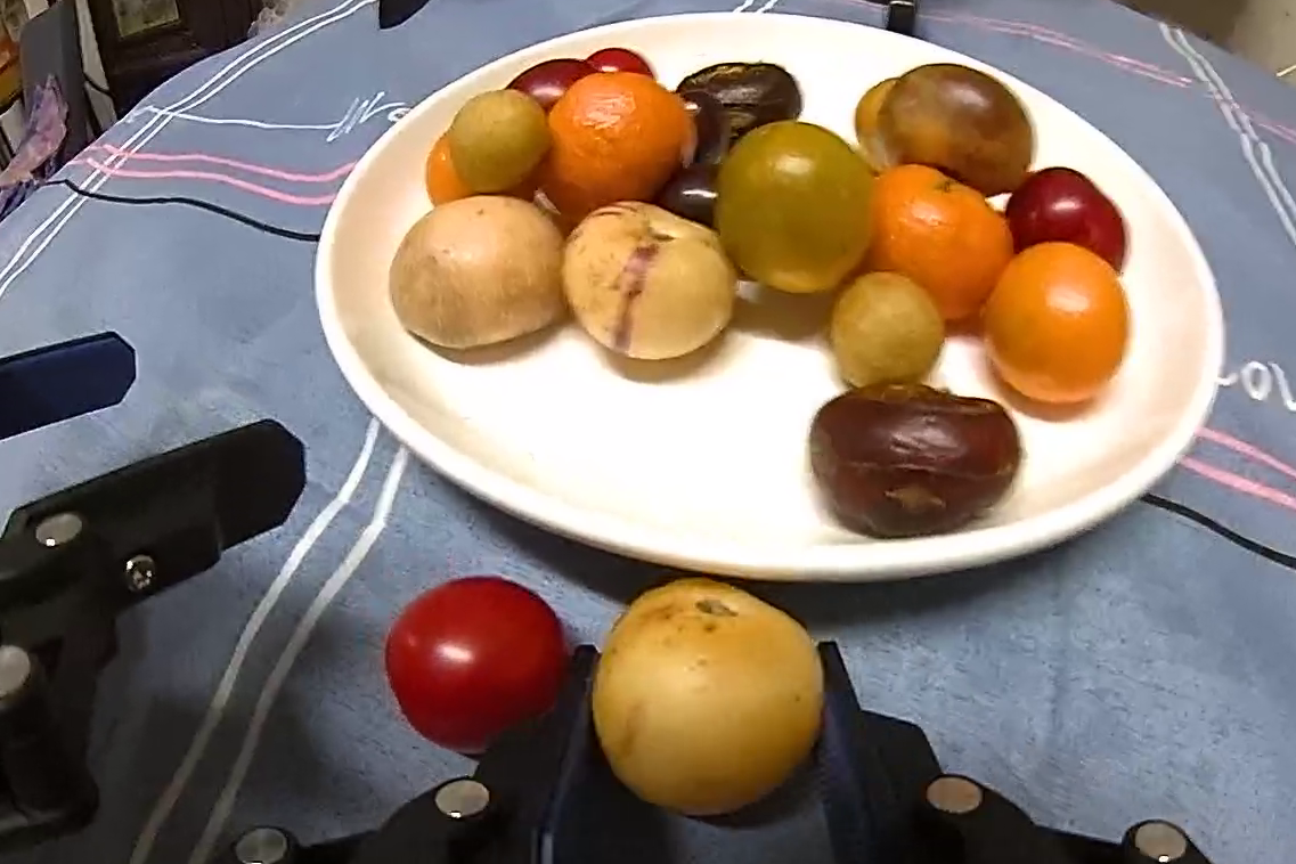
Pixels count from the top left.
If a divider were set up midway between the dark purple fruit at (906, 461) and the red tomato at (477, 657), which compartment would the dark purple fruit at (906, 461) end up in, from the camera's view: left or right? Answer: right
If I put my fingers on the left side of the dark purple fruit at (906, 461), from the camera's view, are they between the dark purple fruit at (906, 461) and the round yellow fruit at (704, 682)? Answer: yes
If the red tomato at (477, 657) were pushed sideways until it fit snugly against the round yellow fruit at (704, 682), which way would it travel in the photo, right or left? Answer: right
